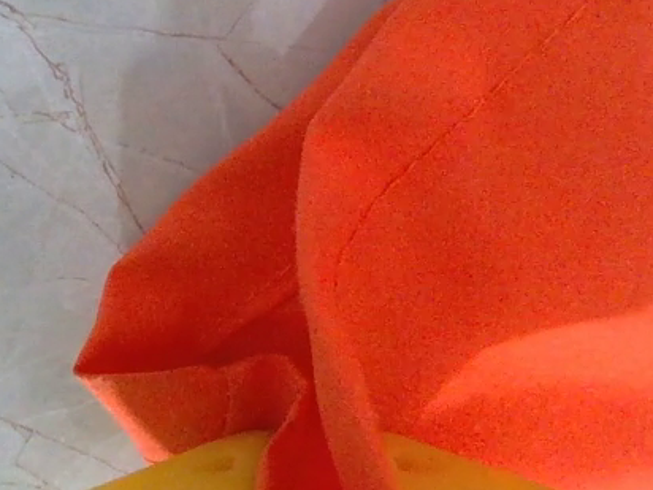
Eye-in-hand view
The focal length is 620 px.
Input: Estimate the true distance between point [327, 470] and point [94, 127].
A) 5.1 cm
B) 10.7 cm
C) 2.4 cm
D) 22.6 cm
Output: A
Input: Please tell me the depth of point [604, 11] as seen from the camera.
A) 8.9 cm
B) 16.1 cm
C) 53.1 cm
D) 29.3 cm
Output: A
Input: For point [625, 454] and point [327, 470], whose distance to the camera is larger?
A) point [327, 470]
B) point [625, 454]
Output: B
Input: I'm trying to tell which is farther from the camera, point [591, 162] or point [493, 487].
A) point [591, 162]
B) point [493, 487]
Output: A
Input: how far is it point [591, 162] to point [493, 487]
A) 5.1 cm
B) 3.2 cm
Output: A
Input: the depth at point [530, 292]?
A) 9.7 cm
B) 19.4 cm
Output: A
